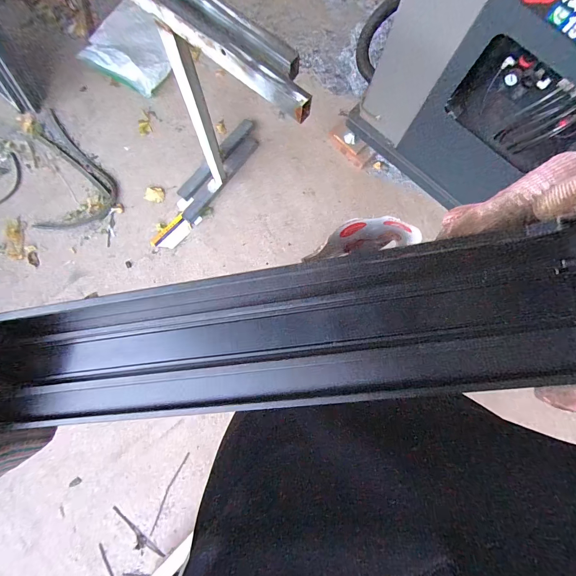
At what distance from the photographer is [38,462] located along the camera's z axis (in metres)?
1.315

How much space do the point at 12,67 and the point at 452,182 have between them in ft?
6.816

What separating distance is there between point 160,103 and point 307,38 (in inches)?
35.62

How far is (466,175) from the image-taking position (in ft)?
3.847

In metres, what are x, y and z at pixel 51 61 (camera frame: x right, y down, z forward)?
(-1.207, -1.154, 1.621)

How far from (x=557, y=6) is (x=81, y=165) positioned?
181.5 cm

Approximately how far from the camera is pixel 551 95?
3.068 ft

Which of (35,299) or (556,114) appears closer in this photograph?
(556,114)

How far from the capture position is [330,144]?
163.0cm

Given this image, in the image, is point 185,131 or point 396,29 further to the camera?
point 185,131

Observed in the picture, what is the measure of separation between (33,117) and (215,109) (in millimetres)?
946

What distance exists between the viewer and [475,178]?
114.9 centimetres

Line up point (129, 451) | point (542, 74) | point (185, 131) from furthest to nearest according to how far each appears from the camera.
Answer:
point (185, 131), point (129, 451), point (542, 74)

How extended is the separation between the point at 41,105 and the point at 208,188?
986mm

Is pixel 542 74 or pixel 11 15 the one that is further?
pixel 11 15

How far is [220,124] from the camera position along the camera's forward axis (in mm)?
1549

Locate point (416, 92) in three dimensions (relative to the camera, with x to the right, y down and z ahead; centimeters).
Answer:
(45.2, -68.5, 111.5)

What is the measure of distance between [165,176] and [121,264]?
0.481 m

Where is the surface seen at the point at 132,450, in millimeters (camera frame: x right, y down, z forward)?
(-678, 707, 1383)

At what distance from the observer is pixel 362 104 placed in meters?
1.282

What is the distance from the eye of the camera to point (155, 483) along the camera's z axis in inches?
53.27

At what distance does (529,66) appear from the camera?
0.925 metres

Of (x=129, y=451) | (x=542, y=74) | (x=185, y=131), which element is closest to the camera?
(x=542, y=74)
